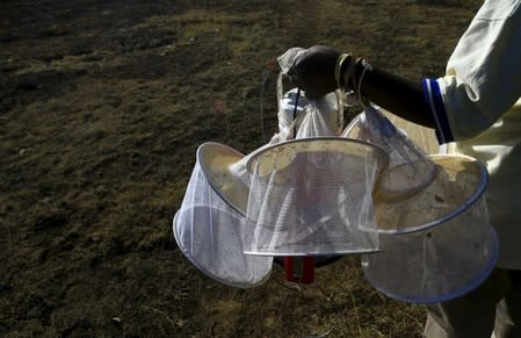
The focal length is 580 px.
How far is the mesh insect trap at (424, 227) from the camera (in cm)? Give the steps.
Opposite edges: (430, 155), (430, 302)
Physical size ≈ 27.8 cm
Size in pixels = 302 - 155 = 147 px
Distance from the camera = focal length * physical size / size in pixels = 580 * 27.8 / 147 = 109.7 cm
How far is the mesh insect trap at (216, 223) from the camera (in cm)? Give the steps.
Opposite edges: (203, 142), (244, 287)
Physical size ≈ 31.1 cm
Size in pixels = sqrt((244 - 203)^2 + (287 - 142)^2) = 151 px
Distance from the camera = focal length * physical size / size in pixels = 580 * 31.1 / 151 = 119.5 cm
